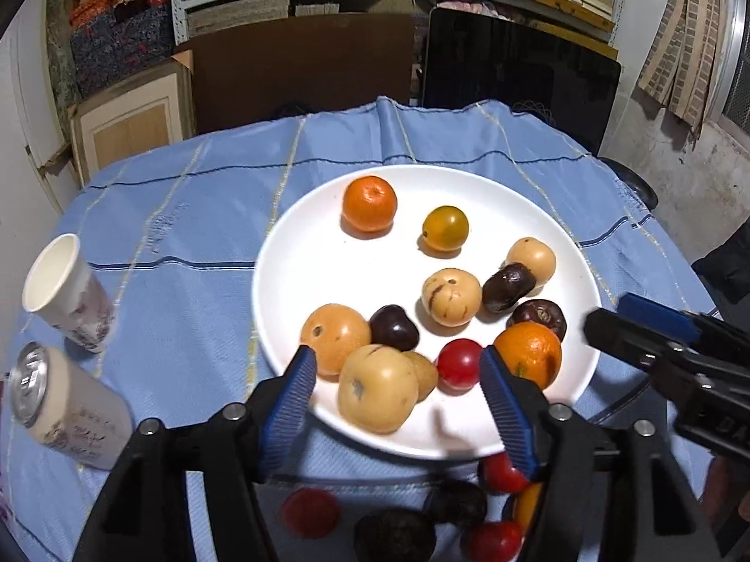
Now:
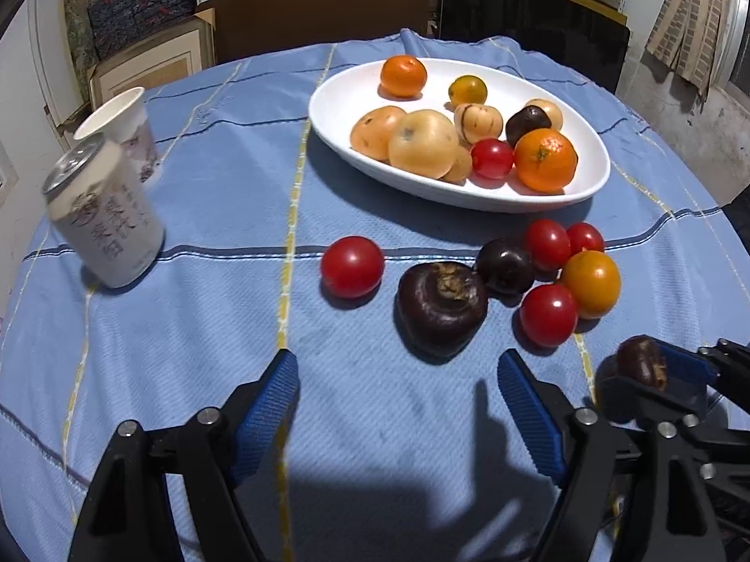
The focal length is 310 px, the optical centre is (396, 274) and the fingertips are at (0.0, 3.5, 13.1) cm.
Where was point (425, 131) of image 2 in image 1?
[376, 392]
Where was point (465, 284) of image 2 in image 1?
[414, 539]
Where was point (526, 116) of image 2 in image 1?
[506, 283]
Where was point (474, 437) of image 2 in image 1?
out of view
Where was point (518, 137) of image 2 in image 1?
[497, 311]
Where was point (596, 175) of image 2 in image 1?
[583, 361]
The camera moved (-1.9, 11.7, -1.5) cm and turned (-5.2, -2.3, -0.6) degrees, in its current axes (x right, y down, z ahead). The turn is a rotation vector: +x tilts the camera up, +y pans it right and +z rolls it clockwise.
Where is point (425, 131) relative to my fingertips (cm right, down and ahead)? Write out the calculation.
In image 1: (376, 392)
Lens distortion: small
With the camera's turn undone = (376, 392) rotated by (5.2, 2.3, 0.6) degrees = (388, 360)
Disparity in y = 360 - 131 = 229 px
Pixels from centre = 360 - 274 = 86 px
Depth = (focal length * move down - pixels from centre * move ahead) / disparity = (310 * 11.7 - 86 * (-1.5)) / 229 = (3627 - (-129)) / 229 = 3756 / 229 = 16.4 cm
Right of the camera ~ 1.6 cm
Down from the camera ~ -8.2 cm
From the fingertips = (right, down, depth) - fingertips = (1.6, -8.2, 16.4) - (0.0, 3.5, 13.1) = (1.6, -11.7, 3.3) cm
Is that point where the fingertips would close? no
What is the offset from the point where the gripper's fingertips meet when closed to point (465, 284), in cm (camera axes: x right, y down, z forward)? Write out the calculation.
In image 1: (414, 539)
Lens distortion: too large to triangulate
Depth by eye ~ 14.0 cm
Right of the camera = (x - centre x) * depth / focal length = (465 - 396) * 14.0 / 310 = 3.1 cm
Down from the camera = (y - centre y) * depth / focal length = (284 - 274) * 14.0 / 310 = 0.5 cm
From the fingertips = (right, down, depth) - fingertips = (3.1, 0.5, 14.0) - (0.0, 3.5, 13.1) = (3.1, -3.0, 0.9) cm
Is that point where the fingertips would close? no
